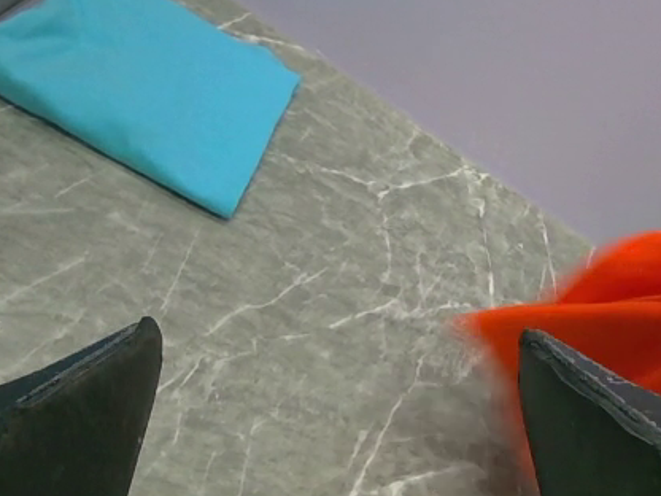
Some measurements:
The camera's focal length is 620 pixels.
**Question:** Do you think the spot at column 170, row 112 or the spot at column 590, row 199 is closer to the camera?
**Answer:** the spot at column 170, row 112

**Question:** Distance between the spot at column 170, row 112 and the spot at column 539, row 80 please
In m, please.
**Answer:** approximately 0.403 m

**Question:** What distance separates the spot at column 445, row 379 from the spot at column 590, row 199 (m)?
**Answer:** approximately 0.371 m

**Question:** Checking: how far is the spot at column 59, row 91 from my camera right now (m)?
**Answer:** approximately 0.456 m

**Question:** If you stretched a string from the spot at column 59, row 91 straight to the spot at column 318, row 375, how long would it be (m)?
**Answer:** approximately 0.276 m

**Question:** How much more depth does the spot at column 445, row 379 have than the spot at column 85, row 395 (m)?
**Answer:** approximately 0.404 m

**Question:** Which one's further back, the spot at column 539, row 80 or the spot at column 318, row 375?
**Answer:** the spot at column 539, row 80

